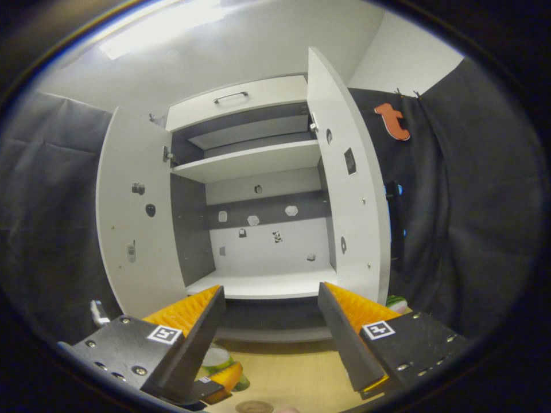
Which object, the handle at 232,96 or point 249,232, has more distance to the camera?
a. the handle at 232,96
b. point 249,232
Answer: b.
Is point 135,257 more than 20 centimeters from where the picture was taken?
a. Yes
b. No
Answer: a.
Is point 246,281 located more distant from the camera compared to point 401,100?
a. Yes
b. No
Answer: b.
